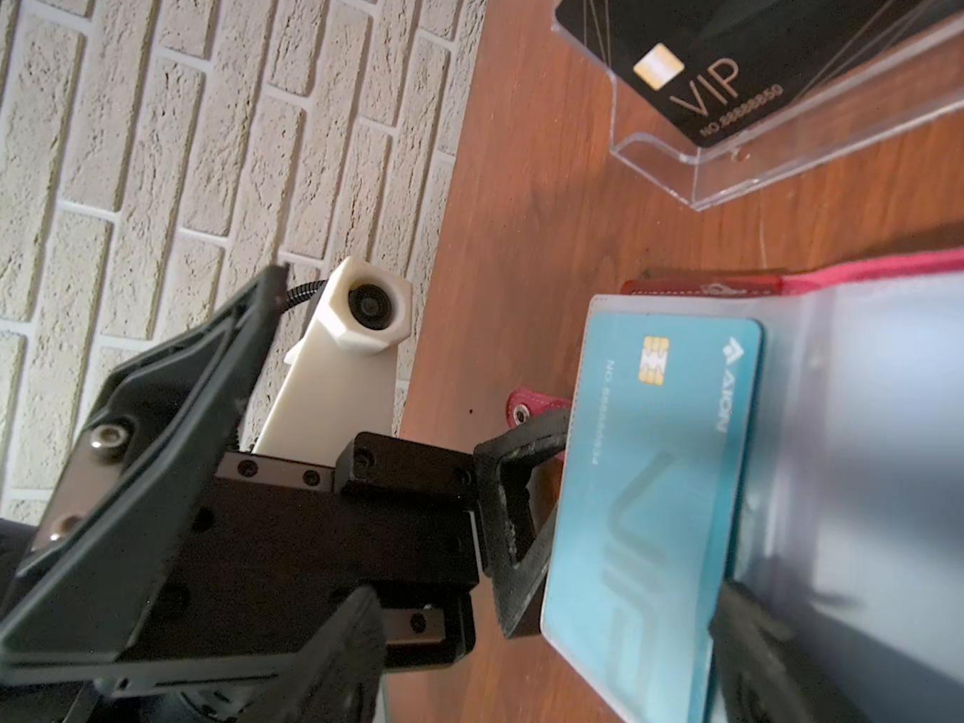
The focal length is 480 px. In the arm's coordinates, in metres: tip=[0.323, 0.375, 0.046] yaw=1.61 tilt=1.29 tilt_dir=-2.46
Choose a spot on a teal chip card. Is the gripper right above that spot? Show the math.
Teal chip card: at (654, 515)
Where the gripper would land: (643, 608)
Gap right in the picture: about 0.007 m
Gap up in the picture: about 0.018 m
Picture right, in the arm's axes = (cos(yaw), sin(yaw)) = (cos(1.61), sin(1.61)) = (-0.039, 0.999)
Picture up, in the arm's axes = (-sin(yaw), cos(yaw)) = (-0.999, -0.039)
Move = gap right * picture right + gap up * picture up = 0.007 * (-0.039, 0.999) + 0.018 * (-0.999, -0.039) = (-0.018, 0.006) m
Goal = tip + move = (0.323, 0.375) + (-0.018, 0.006) = (0.305, 0.381) m
Length of the move = sqrt((-0.018)^2 + 0.006^2) = 0.019 m
Lined up (within 0.02 m)? 0.019 < 0.02, so yes
